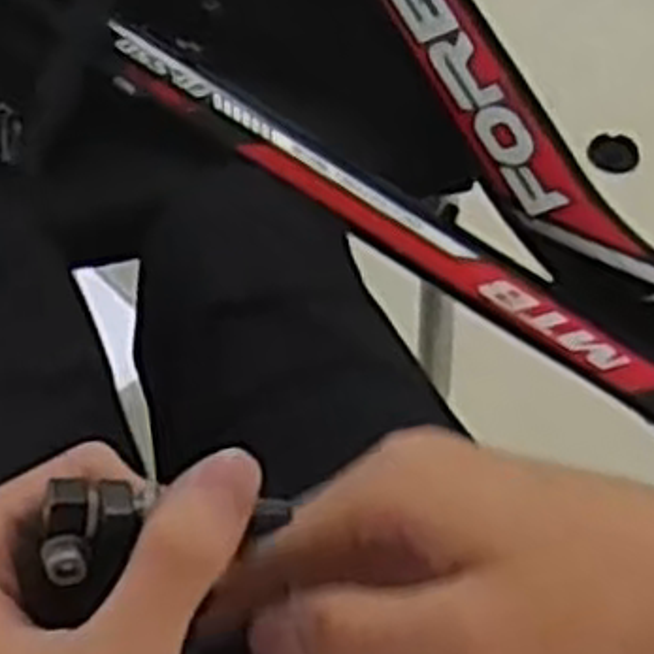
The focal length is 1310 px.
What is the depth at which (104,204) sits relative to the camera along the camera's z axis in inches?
30.64

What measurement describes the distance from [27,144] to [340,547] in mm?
505

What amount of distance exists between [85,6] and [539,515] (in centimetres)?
53.2

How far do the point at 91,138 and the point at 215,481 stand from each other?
504 mm

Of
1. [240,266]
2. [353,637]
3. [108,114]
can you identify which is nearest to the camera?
[353,637]

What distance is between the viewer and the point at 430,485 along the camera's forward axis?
35.4 centimetres

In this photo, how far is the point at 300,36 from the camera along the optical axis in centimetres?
138.7

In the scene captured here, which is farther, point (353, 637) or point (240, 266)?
point (240, 266)

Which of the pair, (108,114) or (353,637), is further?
(108,114)

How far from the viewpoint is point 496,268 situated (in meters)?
0.785

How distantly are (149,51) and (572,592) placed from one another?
53.3cm

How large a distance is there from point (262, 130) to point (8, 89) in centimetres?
18.2

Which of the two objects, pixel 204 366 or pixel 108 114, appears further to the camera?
pixel 108 114

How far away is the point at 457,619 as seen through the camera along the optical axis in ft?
1.107

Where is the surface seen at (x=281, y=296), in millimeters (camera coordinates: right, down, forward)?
(-22, -14, 622)

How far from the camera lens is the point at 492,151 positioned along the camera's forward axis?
782 millimetres

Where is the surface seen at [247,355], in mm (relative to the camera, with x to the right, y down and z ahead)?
(-37, 13, 616)

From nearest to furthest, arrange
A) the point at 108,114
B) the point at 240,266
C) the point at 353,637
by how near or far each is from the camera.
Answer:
the point at 353,637 → the point at 240,266 → the point at 108,114

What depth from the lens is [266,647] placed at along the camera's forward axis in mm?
357

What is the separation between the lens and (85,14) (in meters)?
0.773

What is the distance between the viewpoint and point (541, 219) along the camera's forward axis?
0.789 m

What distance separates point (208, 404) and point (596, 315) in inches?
11.78

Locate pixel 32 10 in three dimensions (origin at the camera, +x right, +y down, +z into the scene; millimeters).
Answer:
(-179, -193, 776)
